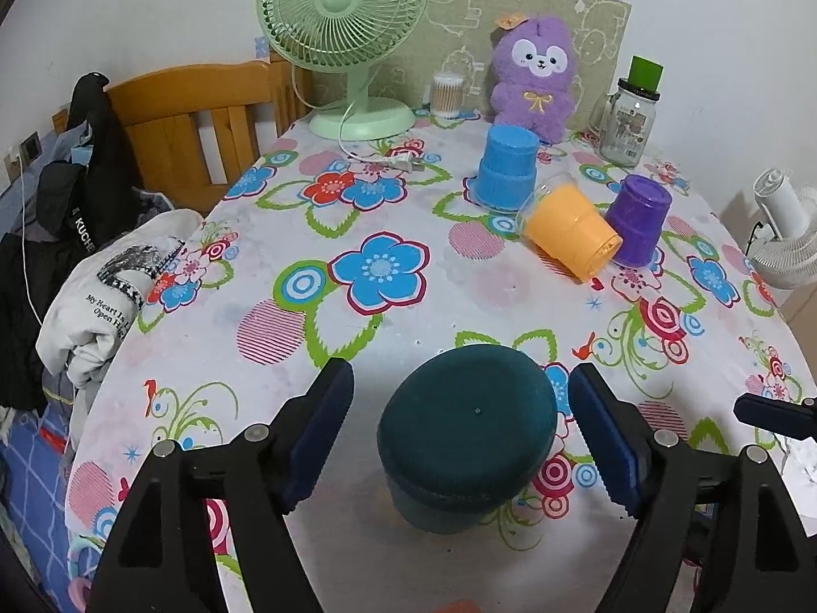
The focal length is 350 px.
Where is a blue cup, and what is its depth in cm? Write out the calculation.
Pixel: (507, 167)
Edge pixels: (481, 159), (535, 179)
Span in the image = sqrt((535 - 481)^2 + (179 - 159)^2) = 58 px
Physical span: about 6.0 cm
Depth = focal length * physical span / span in the image = 350 * 6.0 / 58 = 36.2 cm
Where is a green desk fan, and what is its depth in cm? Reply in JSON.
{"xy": [343, 16], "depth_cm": 31.4}
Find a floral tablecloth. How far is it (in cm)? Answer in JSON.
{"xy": [398, 329], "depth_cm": 24.9}
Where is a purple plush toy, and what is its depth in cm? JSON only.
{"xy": [535, 79], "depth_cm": 47.5}
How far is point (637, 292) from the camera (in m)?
0.304
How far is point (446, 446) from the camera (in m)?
0.092
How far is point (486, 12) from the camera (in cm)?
47.7
